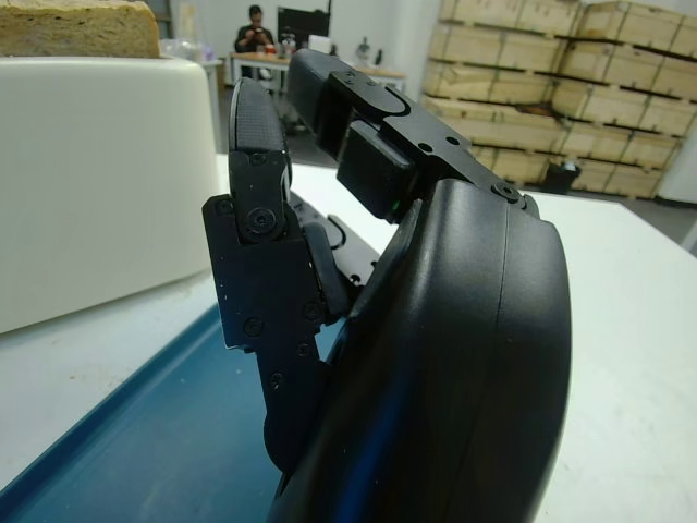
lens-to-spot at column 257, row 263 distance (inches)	3.2
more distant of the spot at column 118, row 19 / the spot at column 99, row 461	spot at column 118, row 19
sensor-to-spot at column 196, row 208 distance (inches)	9.9
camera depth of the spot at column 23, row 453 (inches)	6.3
